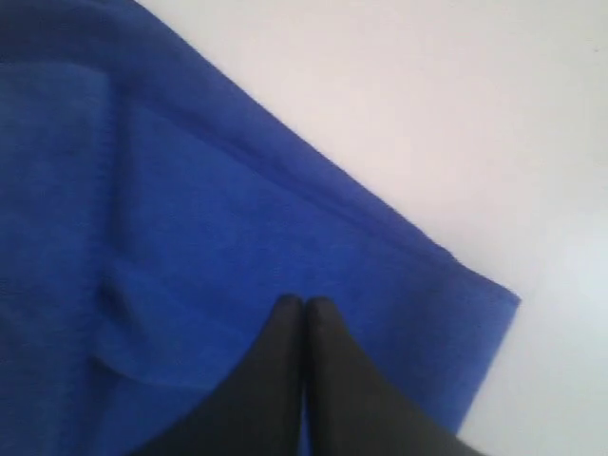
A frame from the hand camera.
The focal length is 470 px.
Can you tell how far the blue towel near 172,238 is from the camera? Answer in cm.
The blue towel near 172,238 appears at a camera distance of 20.3 cm.
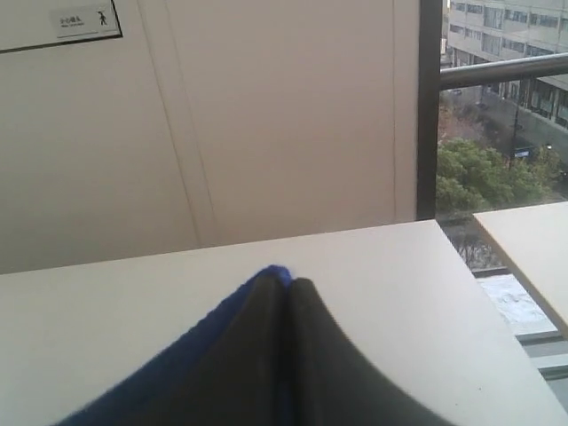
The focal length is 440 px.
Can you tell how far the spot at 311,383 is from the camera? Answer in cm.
The spot at 311,383 appears at a camera distance of 7.1 cm.
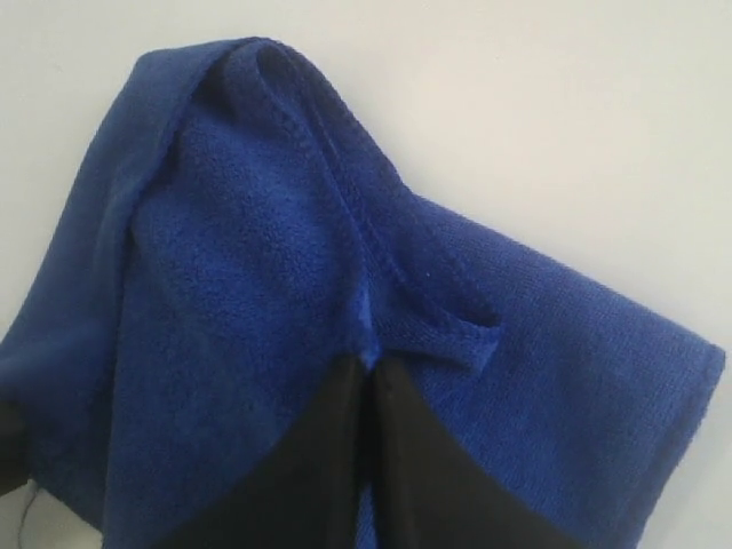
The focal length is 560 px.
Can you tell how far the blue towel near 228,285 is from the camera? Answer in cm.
The blue towel near 228,285 appears at a camera distance of 14.4 cm.
